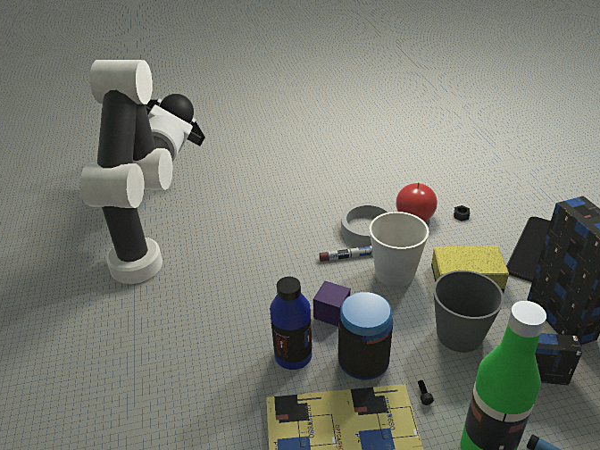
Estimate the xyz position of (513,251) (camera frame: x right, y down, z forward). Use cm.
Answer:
(34.5, 4.2, 92.3)

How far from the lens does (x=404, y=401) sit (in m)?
0.710

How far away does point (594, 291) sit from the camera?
708 millimetres

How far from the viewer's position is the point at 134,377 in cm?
76.4

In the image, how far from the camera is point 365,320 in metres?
0.693

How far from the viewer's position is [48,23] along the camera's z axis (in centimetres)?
193.0

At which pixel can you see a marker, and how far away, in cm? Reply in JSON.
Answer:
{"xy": [345, 254], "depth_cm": 92.6}

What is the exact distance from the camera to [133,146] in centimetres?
84.4

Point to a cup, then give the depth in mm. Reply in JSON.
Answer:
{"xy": [465, 301], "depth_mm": 805}

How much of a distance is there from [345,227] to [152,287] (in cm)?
33.2

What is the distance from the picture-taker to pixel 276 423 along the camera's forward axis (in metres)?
0.691

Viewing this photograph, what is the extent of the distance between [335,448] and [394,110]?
874mm

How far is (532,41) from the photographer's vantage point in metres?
1.626

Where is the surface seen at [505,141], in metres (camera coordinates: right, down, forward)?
(0.433, -0.176, 1.205)

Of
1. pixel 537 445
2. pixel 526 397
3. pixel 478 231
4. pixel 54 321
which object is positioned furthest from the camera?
pixel 478 231

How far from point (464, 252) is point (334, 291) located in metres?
0.219

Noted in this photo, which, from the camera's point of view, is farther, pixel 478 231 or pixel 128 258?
pixel 478 231

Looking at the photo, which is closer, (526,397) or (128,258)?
(526,397)

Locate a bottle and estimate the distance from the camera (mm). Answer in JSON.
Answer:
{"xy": [291, 325], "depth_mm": 709}

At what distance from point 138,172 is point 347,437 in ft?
1.551
